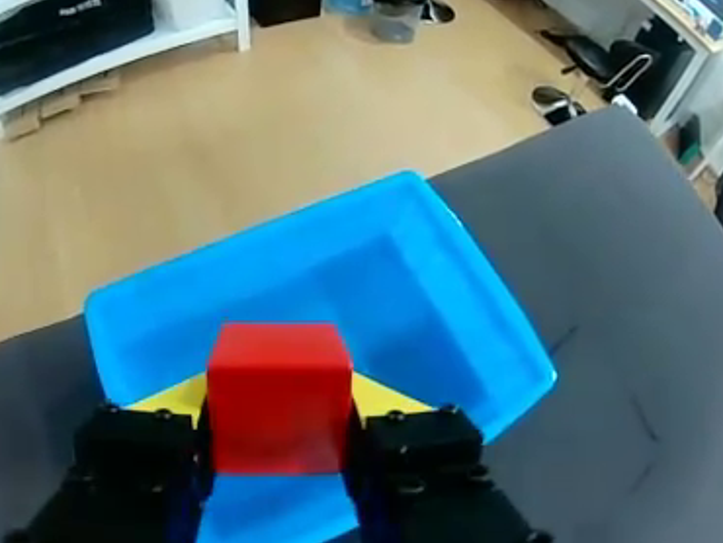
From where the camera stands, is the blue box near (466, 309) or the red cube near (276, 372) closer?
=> red cube
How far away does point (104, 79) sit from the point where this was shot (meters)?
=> 1.226
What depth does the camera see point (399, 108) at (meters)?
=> 1.477
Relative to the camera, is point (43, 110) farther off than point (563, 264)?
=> yep
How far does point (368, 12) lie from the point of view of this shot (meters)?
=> 1.709
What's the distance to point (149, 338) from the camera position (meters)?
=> 0.243
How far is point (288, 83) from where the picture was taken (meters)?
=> 1.432
